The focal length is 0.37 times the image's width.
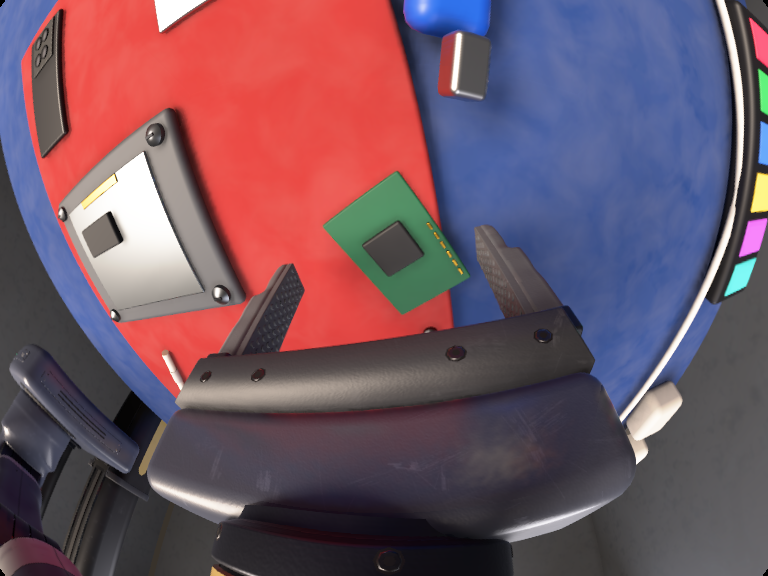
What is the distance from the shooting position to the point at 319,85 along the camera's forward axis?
0.430 feet

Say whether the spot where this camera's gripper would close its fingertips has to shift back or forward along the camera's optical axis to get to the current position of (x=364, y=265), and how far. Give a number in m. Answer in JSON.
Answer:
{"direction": "forward", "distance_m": 0.038}

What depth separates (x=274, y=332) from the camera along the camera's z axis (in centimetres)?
12.4

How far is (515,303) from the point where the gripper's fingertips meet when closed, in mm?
81

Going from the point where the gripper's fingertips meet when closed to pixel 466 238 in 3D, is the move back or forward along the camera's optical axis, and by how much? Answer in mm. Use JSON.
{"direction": "forward", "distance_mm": 41}

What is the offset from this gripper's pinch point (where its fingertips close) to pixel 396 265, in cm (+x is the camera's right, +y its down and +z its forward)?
(0.8, 0.1, 3.2)

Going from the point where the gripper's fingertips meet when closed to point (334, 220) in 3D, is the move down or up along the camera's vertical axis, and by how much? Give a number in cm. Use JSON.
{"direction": "up", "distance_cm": 2.7}

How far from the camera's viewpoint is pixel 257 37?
0.111m

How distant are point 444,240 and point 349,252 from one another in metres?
0.063

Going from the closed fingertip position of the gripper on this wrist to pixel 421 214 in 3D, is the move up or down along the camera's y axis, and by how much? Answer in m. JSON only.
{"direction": "up", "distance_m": 0.030}

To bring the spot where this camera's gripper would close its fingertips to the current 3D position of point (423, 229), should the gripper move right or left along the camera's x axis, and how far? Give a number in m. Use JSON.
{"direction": "right", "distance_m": 0.025}

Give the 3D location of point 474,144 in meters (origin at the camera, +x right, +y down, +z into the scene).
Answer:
(0.057, -0.090, 0.159)

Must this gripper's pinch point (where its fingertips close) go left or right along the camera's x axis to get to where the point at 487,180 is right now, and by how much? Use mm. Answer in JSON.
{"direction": "right", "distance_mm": 69}

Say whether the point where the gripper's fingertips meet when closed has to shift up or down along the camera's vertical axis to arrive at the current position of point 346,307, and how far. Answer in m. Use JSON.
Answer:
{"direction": "down", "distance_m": 0.030}

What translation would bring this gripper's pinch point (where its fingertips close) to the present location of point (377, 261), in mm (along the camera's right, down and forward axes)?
(-4, -2, 31)

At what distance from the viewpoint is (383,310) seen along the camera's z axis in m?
0.218

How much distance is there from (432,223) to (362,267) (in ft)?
0.182

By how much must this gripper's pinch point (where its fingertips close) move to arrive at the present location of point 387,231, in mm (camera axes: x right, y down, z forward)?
(2, -19, 19)

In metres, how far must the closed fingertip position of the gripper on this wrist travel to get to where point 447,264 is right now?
0.056

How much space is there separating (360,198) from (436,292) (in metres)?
0.085
